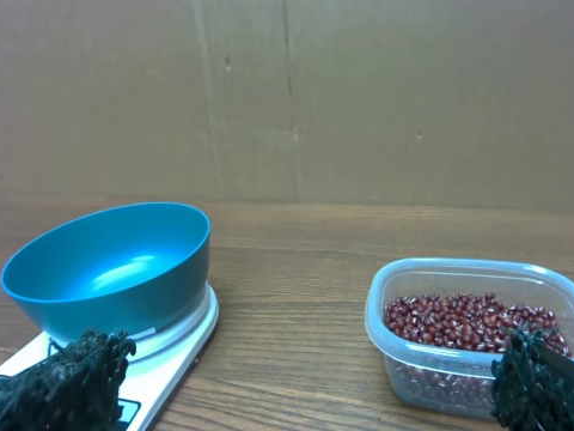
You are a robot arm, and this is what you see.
How far do the arm's fingertips sit from the bowl located at column 108, row 275, in mm? -> 369 millimeters
Sideways move to line up with the scale located at column 169, row 348, please. In mm, please. -> Left: 124 millimeters
Give the along-axis distance from the fingertip plane to the scale located at column 169, row 348. In mm, please. -> 175 millimeters
